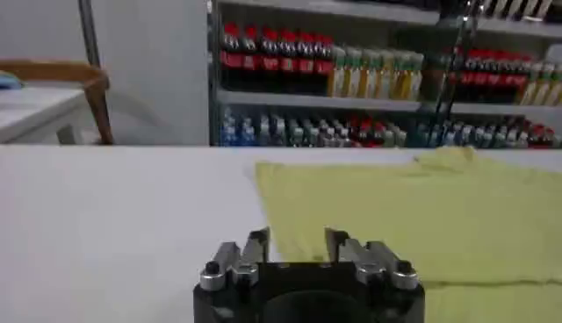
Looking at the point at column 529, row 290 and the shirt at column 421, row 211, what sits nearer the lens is the point at column 529, row 290.
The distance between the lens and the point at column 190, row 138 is 1787 millimeters.
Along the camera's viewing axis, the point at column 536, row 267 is 270 millimeters out.
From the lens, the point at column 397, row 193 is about 377 millimeters away.
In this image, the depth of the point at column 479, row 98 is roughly 1382 millimeters.
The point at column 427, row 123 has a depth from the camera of 1286 millimeters.
